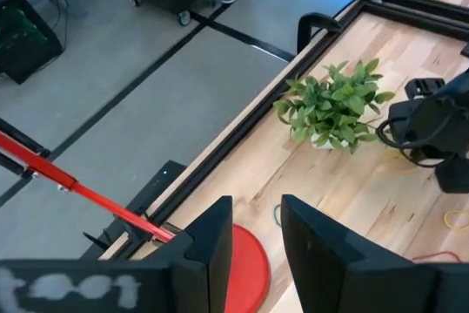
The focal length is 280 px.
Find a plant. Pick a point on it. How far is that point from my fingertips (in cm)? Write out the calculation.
Where the fingertips would meet: at (259, 208), depth: about 11.0 cm
Plant: at (321, 108), depth: about 40.4 cm
Forward = object depth - fingertip depth = 40.4 - 11.0 = 29.4 cm
Right of the fingertips: about 11.7 cm
Down from the fingertips: about -9.1 cm
Total distance = sqrt(forward^2 + right^2 + down^2) = sqrt(29.4^2 + 11.7^2 + (-9.1)^2) = 32.9 cm
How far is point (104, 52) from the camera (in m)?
2.250
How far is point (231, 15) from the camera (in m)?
2.184
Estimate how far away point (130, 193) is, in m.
1.567
